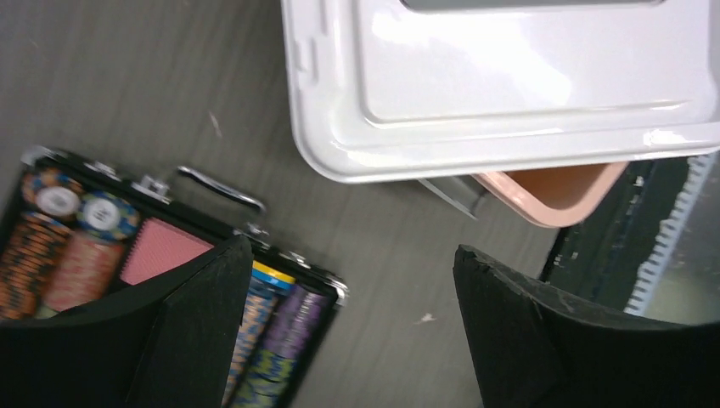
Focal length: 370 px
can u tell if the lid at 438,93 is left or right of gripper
Right.
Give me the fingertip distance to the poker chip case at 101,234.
28.5 cm.
